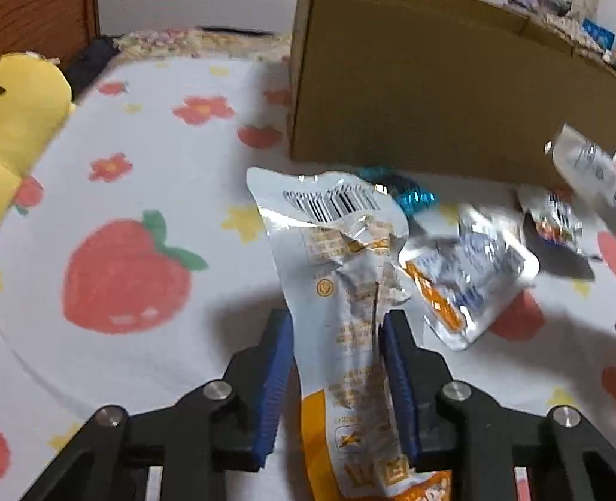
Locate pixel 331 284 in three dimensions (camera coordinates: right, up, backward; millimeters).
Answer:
(8, -11, -121)

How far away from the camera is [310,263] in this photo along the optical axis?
12.2cm

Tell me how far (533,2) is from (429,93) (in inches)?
84.44

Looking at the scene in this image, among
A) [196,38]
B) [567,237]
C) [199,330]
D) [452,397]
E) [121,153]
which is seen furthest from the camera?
[196,38]

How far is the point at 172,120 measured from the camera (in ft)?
0.91

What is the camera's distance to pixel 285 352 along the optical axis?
0.10m

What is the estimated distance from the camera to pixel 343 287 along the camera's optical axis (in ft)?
0.39

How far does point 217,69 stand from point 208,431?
1.232ft

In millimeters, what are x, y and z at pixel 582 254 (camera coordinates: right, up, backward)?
(204, -7, -221)

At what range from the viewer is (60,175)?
21.7cm

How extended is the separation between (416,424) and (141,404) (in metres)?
0.12

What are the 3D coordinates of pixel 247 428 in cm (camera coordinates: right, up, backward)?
(-1.4, -3.8, -7.2)

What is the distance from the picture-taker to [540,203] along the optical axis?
24.0cm

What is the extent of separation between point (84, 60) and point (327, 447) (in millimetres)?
1102

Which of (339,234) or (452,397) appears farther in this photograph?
(339,234)

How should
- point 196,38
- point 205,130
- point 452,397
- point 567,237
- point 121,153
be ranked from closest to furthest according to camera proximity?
point 452,397
point 567,237
point 121,153
point 205,130
point 196,38

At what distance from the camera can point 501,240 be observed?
19.9 cm

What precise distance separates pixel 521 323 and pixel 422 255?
0.237 feet

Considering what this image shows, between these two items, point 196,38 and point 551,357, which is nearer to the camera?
point 551,357

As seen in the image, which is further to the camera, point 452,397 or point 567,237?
point 567,237

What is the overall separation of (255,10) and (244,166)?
194.7cm

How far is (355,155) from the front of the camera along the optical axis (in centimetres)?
25.2

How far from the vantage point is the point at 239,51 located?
3.510 ft
